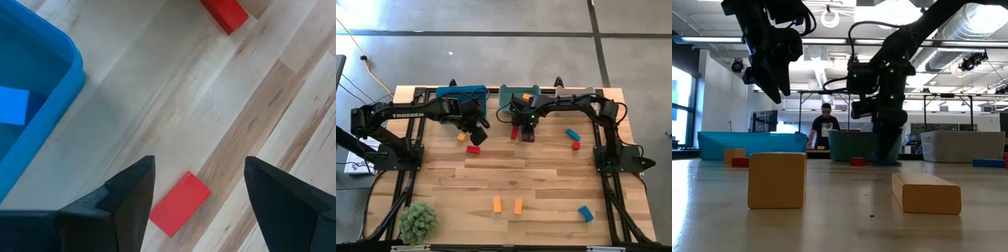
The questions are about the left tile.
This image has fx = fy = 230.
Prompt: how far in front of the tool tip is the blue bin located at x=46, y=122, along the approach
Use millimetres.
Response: 76 millimetres.

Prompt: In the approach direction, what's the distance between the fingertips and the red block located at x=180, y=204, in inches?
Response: 3.4 inches.

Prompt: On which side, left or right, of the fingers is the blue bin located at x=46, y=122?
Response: Left.

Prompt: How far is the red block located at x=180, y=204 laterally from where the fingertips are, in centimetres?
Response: Left 1.4 centimetres.

